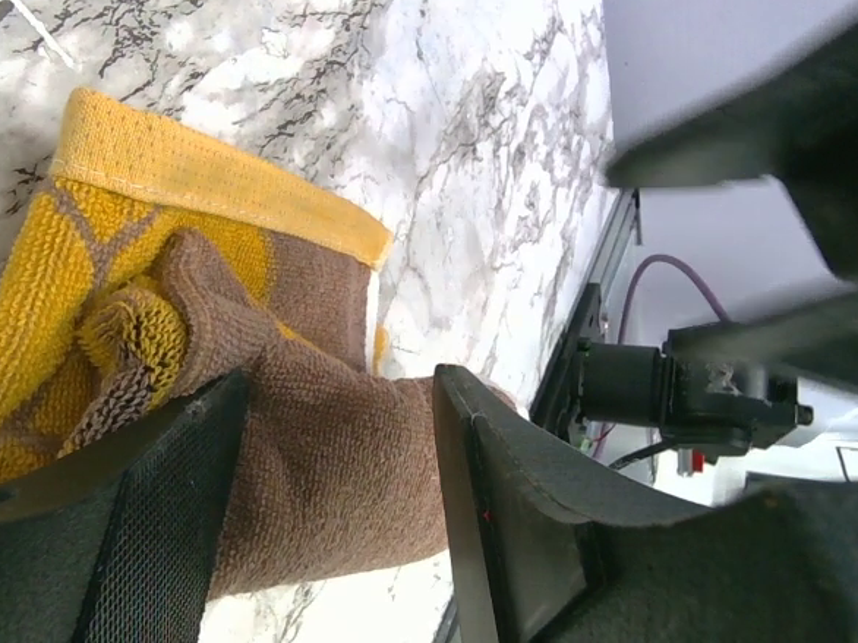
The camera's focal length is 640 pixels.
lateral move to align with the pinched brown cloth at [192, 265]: 0.03 m to the left
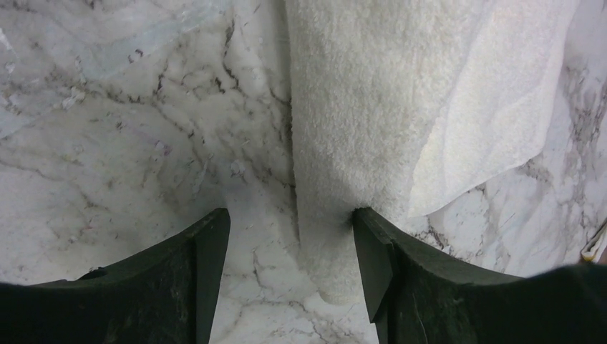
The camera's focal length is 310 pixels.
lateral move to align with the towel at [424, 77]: 0.06 m to the right
